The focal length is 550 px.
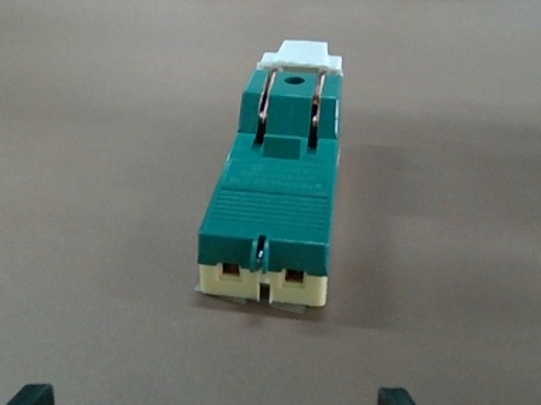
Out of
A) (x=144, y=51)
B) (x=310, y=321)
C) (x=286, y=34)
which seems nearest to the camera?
(x=310, y=321)

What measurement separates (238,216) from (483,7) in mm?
437

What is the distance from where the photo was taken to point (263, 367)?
6.59 inches

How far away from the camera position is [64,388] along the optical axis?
0.524 feet

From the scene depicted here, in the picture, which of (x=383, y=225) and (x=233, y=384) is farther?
(x=383, y=225)

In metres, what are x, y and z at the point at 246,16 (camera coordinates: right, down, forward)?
(-0.022, -0.167, 0.494)

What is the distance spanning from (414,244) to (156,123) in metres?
0.16

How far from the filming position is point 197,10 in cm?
50.6

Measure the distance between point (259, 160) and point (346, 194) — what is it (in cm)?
5.2

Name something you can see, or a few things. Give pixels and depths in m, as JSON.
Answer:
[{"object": "switch", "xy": [271, 189], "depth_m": 0.201}]

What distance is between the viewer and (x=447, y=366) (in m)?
0.17

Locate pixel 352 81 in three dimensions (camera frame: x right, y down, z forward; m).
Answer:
(0.054, -0.080, 0.367)

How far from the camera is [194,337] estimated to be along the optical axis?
0.580 ft

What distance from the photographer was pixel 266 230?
0.18 metres

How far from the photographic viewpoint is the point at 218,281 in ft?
0.62

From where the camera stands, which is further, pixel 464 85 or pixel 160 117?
pixel 464 85

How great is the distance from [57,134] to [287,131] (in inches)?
5.55

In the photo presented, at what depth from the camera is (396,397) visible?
0.470ft
